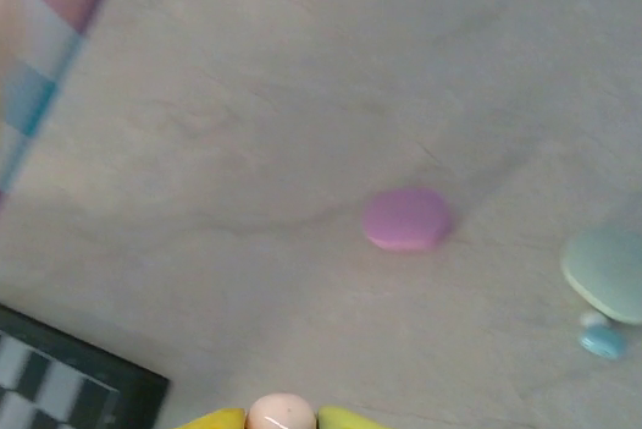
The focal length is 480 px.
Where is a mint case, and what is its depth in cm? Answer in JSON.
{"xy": [621, 274], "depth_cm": 26.0}
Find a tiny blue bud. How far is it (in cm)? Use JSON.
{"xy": [599, 344], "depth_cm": 26.6}
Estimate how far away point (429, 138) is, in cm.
36.9
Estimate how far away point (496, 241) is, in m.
0.321
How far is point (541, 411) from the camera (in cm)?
27.7
